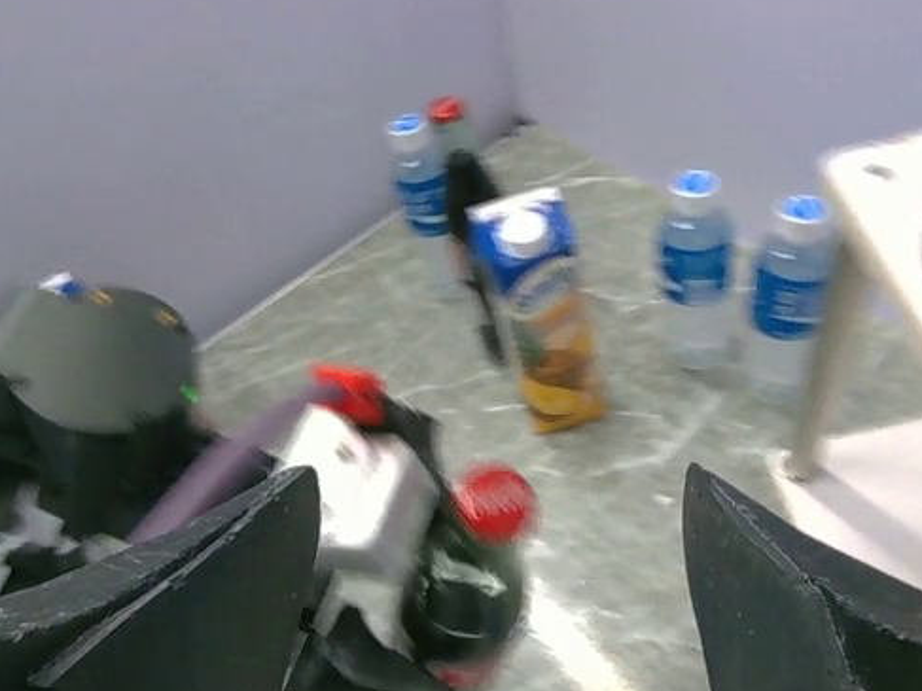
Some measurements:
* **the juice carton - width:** 7 centimeters
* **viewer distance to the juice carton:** 53 centimeters
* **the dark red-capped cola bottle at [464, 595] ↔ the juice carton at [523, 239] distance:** 29 centimeters
